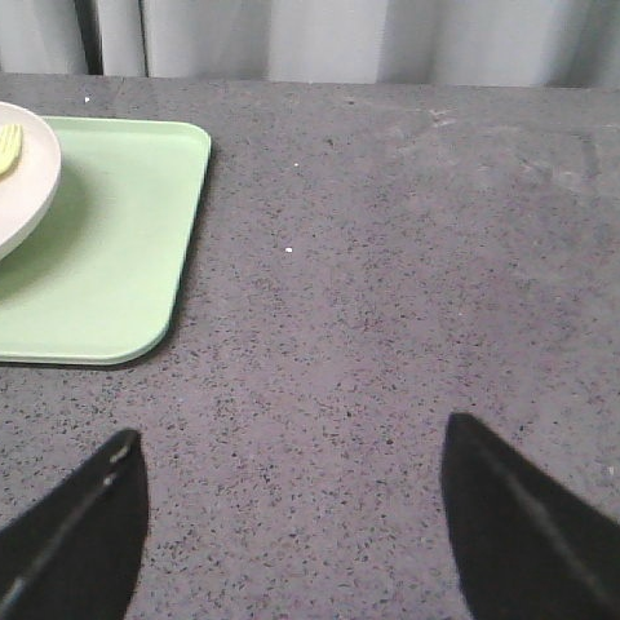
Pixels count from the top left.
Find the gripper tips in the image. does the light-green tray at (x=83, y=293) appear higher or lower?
Higher.

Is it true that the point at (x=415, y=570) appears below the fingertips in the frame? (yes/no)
Yes.

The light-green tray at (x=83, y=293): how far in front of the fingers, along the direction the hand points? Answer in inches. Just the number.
11.4

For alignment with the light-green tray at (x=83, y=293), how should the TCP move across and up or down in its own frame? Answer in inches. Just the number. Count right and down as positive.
-5.4, 2.9

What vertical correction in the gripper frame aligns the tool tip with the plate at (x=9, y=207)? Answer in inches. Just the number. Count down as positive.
1.4

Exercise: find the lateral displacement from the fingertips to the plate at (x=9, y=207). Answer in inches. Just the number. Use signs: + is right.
-8.4

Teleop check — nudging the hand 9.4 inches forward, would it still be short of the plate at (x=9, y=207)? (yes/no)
Yes.

